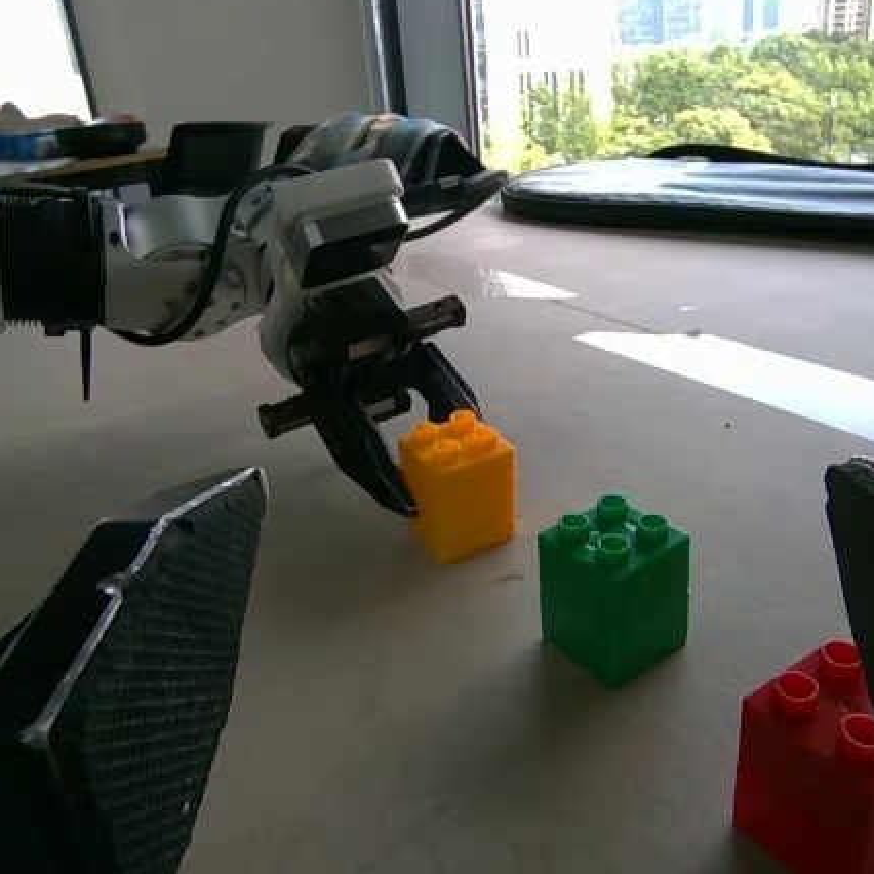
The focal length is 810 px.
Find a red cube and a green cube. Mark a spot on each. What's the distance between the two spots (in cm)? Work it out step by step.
Red cube: pixel (825, 801), depth ≈ 15.7 cm
Green cube: pixel (616, 563), depth ≈ 21.4 cm
Difference in the image plane ≈ 4.8 cm
Depth difference = 21.4 - 15.7 = 5.7 cm
Total distance = sqrt(difference in the image plane^2 + depth difference^2) = sqrt(4.8^2 + 5.7^2) = 7.5 cm
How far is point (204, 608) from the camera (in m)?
0.081
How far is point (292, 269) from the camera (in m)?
0.309
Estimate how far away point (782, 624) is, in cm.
24.6
